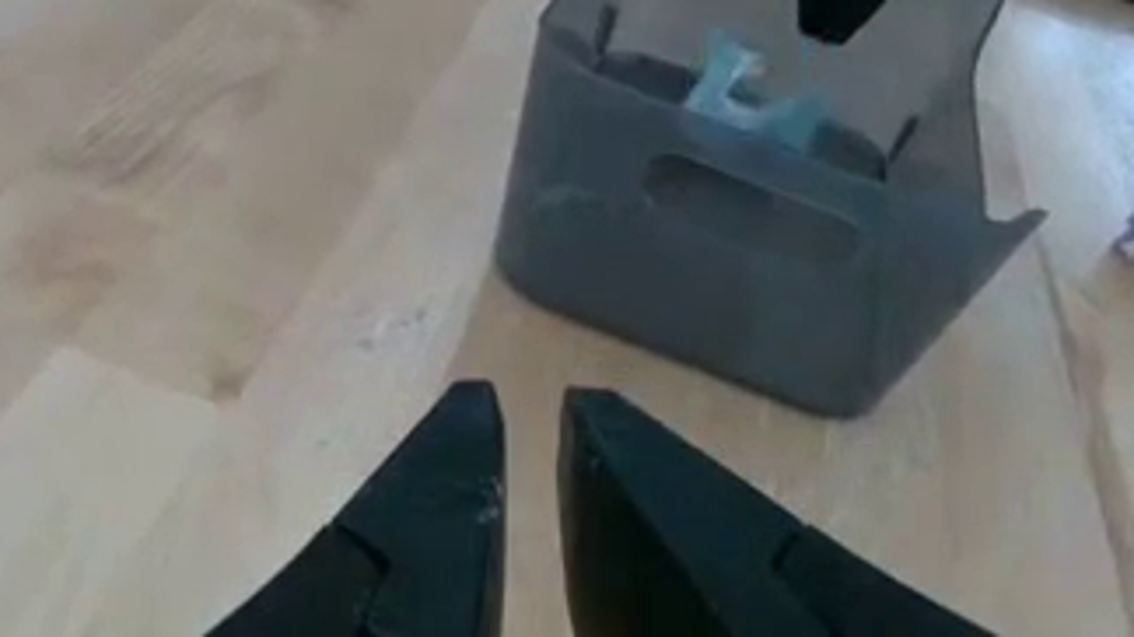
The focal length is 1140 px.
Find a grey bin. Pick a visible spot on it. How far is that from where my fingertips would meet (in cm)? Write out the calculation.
Where the fingertips would meet: at (523, 421), depth ≈ 11.0 cm
Grey bin: at (778, 260), depth ≈ 29.8 cm
Ahead = object depth - fingertip depth = 29.8 - 11.0 = 18.8 cm
Right of the fingertips ≈ 8.5 cm
Down from the fingertips ≈ -0.9 cm
Distance = √(ahead² + right² + down²) = √(18.8² + 8.5² + (-0.9)²) = 20.7 cm
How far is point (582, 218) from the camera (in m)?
0.314
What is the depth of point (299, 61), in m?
0.422
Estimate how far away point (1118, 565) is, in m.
0.305
